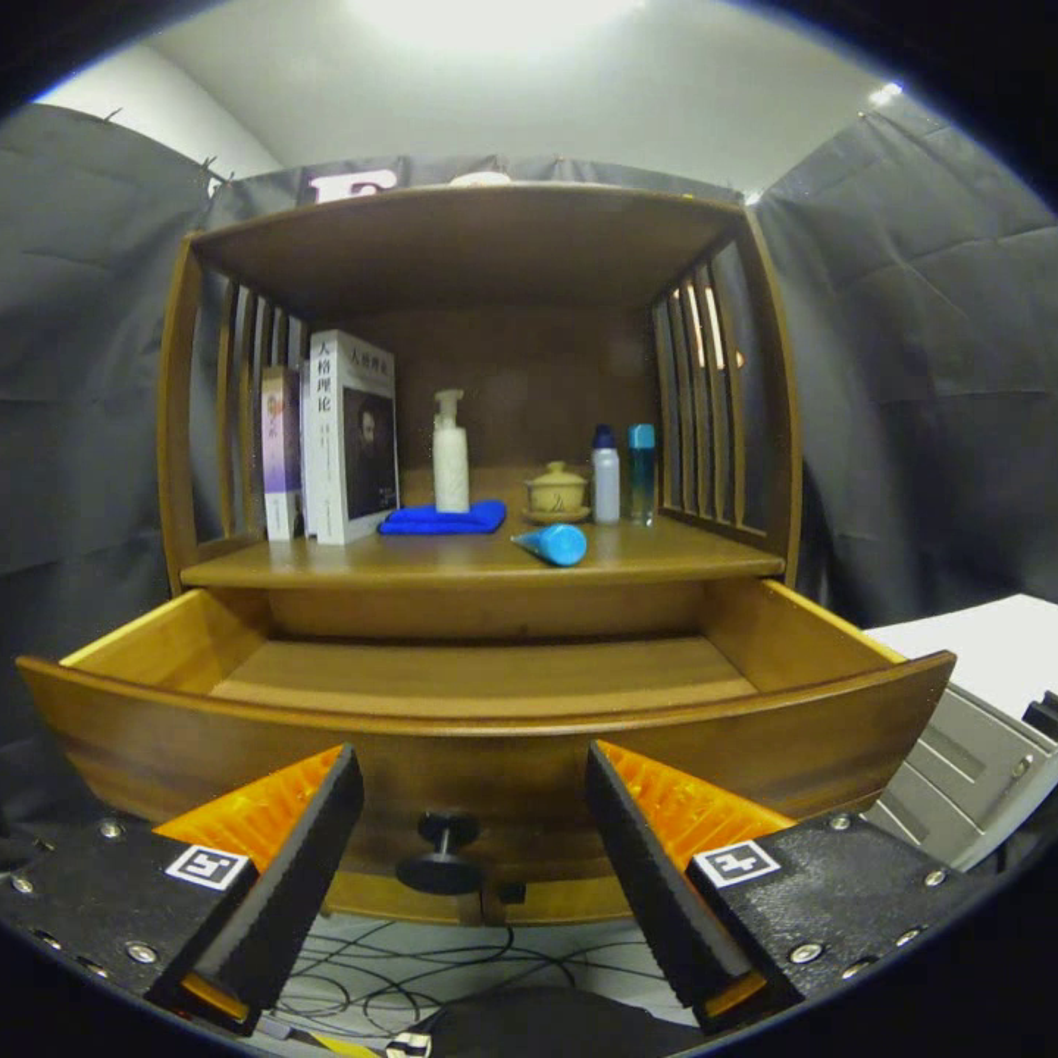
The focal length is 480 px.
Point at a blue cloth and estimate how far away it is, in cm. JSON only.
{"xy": [415, 519], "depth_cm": 55.8}
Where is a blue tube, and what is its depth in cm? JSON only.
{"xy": [557, 541], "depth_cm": 36.4}
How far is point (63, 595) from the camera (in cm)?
67.5
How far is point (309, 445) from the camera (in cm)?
51.8
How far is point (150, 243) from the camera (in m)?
0.78
